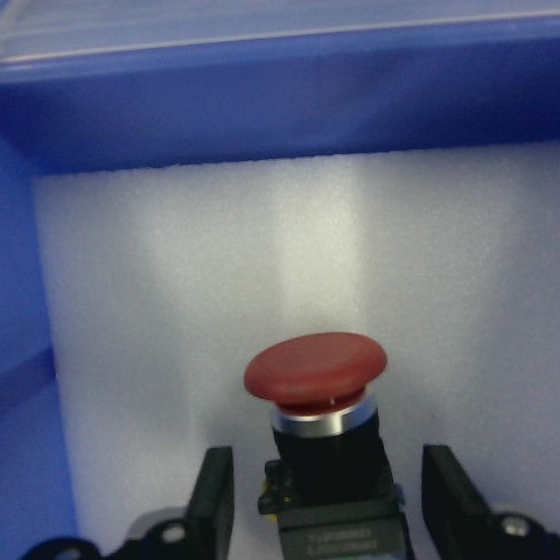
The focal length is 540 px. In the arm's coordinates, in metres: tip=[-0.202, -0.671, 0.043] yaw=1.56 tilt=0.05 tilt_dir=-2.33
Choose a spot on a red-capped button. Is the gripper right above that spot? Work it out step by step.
Red-capped button: pixel (316, 371)
Spot straight below the gripper: (326, 475)
Gap right in the picture ≈ -0.002 m
Gap up in the picture ≈ 0.035 m
Picture right, in the arm's axes = (cos(yaw), sin(yaw)) = (cos(1.56), sin(1.56)) = (0.011, 1.000)
Picture up, in the arm's axes = (-sin(yaw), cos(yaw)) = (-1.000, 0.011)
Move = gap right × picture right + gap up × picture up = -0.002 × (0.011, 1.000) + 0.035 × (-1.000, 0.011) = (-0.035, -0.002) m
Goal = tip + move = (-0.202, -0.671) + (-0.035, -0.002) = (-0.237, -0.673) m
Distance to move = √((-0.035)² + (-0.002)²) = 0.035 m
Lined up (within 0.02 m)? 0.035 ≥ 0.02, so no
